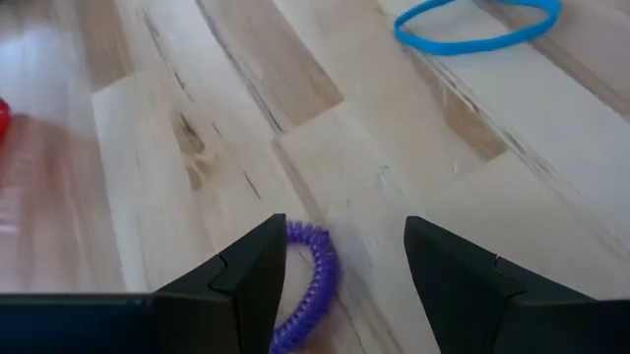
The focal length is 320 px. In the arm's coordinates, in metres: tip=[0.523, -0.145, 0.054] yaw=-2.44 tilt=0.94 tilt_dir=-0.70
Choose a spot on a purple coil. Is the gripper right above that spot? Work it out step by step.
Purple coil: at (305, 234)
Where the gripper would land: (355, 255)
Gap right in the picture ~ -0.018 m
Gap up in the picture ~ 0.008 m
Picture right, in the arm's axes = (cos(yaw), sin(yaw)) = (cos(-2.44), sin(-2.44)) = (-0.764, -0.645)
Picture up, in the arm's axes = (-sin(yaw), cos(yaw)) = (0.645, -0.764)
Move = gap right * picture right + gap up * picture up = -0.018 * (-0.764, -0.645) + 0.008 * (0.645, -0.764) = (0.019, 0.005) m
Target = tip + move = (0.523, -0.145) + (0.019, 0.005) = (0.542, -0.140) m
Distance to move = sqrt(0.019**2 + 0.005**2) = 0.01965 m
Lined up (within 0.02 m)? 0.01965 < 0.02, so yes
